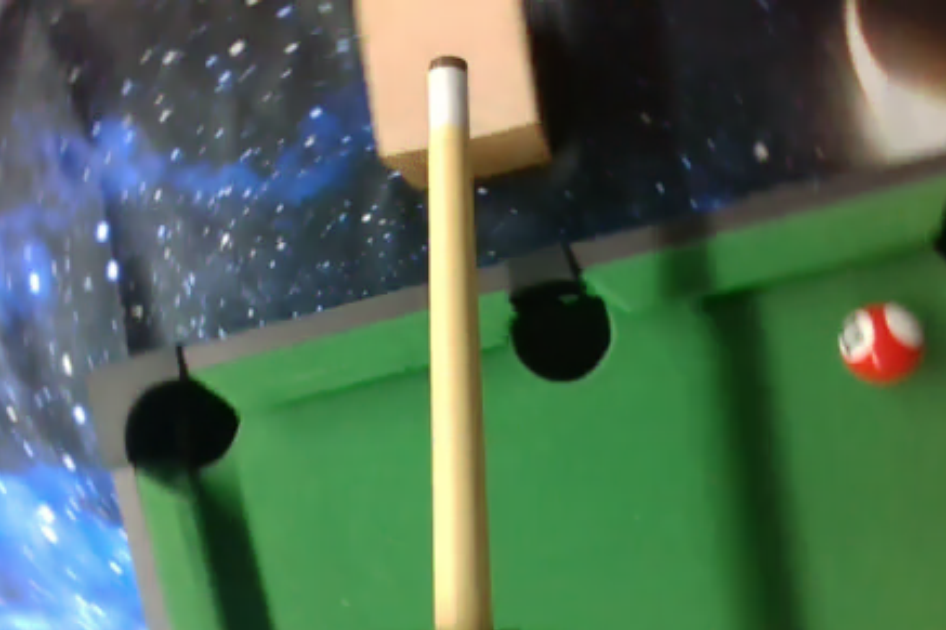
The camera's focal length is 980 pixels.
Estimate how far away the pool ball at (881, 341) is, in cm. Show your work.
Real span ≈ 2.5 cm
Endpoints: (870, 306), (895, 382)
Apparent span = √((895 - 870)² + (382 - 306)²) = 80 px
Distance = focal length · real span / apparent span = 980 · 2.5 / 80 = 30.6 cm
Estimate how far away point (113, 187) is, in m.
0.433
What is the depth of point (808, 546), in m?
0.333
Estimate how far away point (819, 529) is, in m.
0.333
